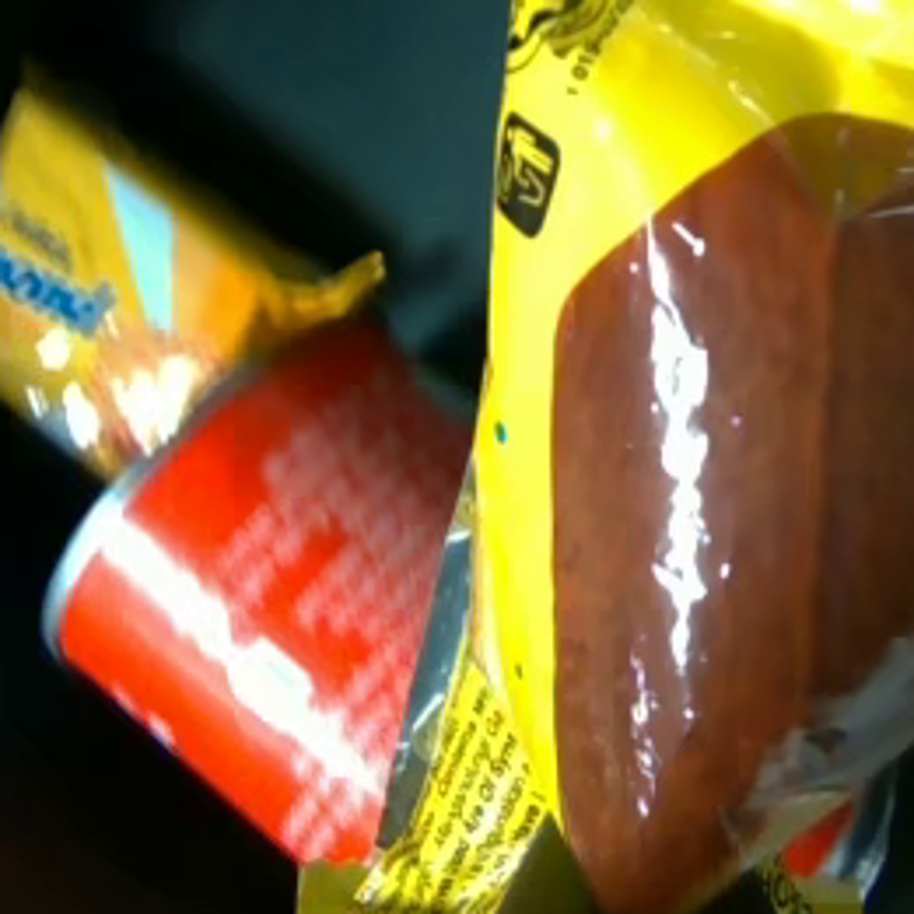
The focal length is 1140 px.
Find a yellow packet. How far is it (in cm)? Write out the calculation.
Location: (117, 292)
Edge pixels: (64, 446), (194, 194)
Apparent span = sqrt((194 - 64)^2 + (446 - 194)^2) = 284 px
True span ≈ 4.8 cm
Depth = focal length * true span / apparent span = 1140 * 4.8 / 284 = 19.3 cm
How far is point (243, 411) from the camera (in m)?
0.145
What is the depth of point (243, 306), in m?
0.179
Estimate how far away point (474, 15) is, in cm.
19.1
